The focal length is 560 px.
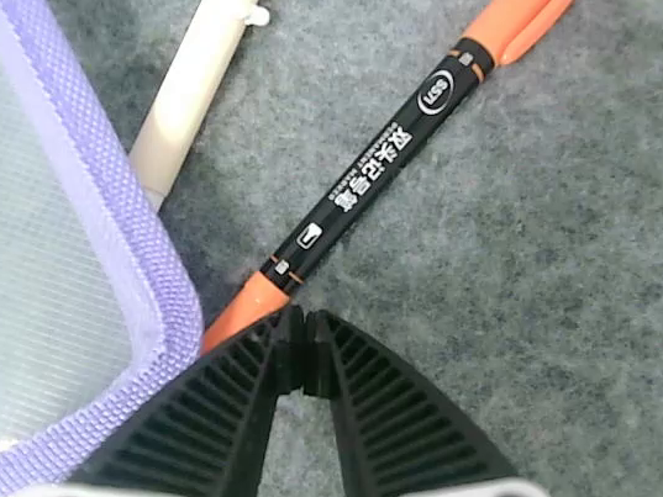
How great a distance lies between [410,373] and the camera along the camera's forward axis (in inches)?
4.18

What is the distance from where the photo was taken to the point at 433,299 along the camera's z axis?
0.140m

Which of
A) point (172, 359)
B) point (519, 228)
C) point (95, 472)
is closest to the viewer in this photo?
point (95, 472)

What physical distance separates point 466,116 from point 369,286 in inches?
2.03

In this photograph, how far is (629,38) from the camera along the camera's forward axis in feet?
0.473

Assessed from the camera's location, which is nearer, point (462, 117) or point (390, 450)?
point (390, 450)

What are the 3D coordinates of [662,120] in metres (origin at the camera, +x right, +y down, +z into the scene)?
(0.086, -0.033, 0.141)

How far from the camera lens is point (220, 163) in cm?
14.7

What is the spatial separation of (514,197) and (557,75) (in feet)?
0.115

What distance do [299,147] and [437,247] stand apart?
45 millimetres

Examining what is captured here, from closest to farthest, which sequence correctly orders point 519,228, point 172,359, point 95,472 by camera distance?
point 95,472, point 172,359, point 519,228

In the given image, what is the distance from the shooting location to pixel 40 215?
0.468 ft

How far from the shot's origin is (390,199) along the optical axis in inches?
5.63

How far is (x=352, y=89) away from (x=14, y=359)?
106 mm

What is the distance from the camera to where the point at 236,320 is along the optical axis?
134mm

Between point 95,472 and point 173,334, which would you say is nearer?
point 95,472

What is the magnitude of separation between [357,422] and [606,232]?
0.085 m

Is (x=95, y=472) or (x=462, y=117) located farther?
(x=462, y=117)

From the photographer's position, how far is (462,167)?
143 millimetres

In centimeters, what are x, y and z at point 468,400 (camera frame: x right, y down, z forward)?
(3.4, 3.7, 13.7)

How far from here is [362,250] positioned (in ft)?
0.466

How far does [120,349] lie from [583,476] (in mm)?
114

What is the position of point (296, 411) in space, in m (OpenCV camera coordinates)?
(-0.008, 0.040, 0.139)
